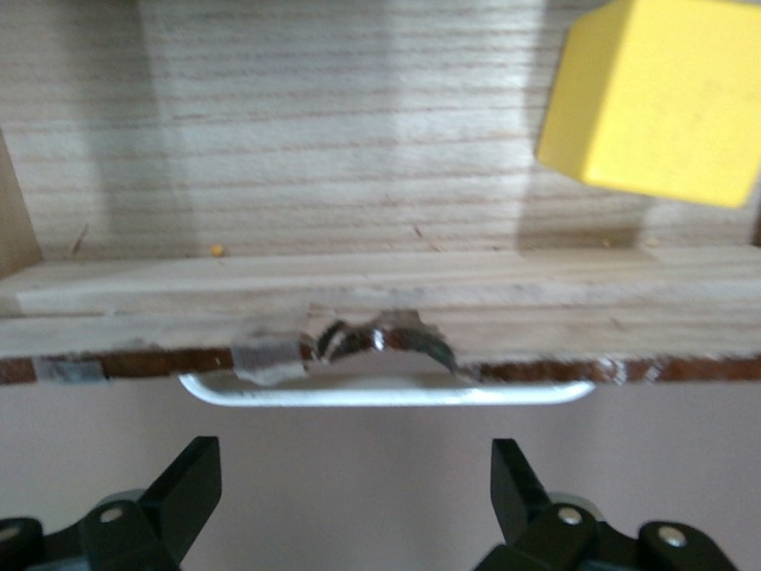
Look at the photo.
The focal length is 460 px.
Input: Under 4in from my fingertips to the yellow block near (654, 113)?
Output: no
